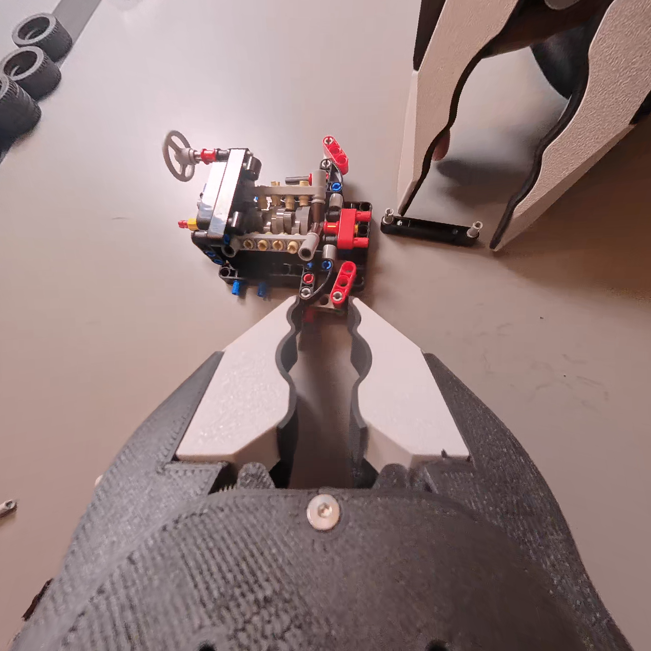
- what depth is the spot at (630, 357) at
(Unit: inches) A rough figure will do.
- 5 inches
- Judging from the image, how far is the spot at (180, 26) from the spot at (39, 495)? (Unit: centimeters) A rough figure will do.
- 38 centimeters
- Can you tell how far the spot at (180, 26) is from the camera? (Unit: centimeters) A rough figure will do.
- 25 centimeters
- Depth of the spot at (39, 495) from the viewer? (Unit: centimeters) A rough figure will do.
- 15 centimeters
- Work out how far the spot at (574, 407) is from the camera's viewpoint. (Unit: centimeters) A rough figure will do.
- 13 centimeters
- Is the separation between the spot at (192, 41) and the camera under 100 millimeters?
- nope
